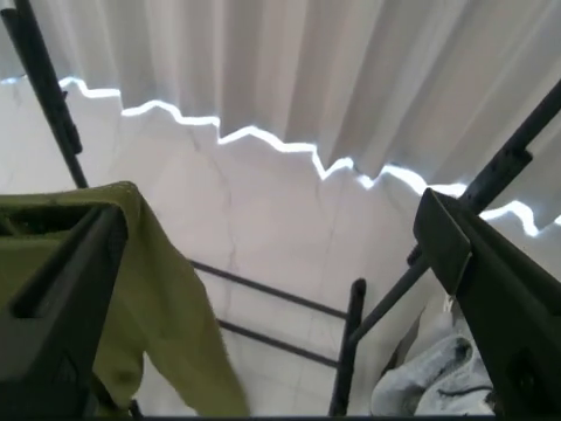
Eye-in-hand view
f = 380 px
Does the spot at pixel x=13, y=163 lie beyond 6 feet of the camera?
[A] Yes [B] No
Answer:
B
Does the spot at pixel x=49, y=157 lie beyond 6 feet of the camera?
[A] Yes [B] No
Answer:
B
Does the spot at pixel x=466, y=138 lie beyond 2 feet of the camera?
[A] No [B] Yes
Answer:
B
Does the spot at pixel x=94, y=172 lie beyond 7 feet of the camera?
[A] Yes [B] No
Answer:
B
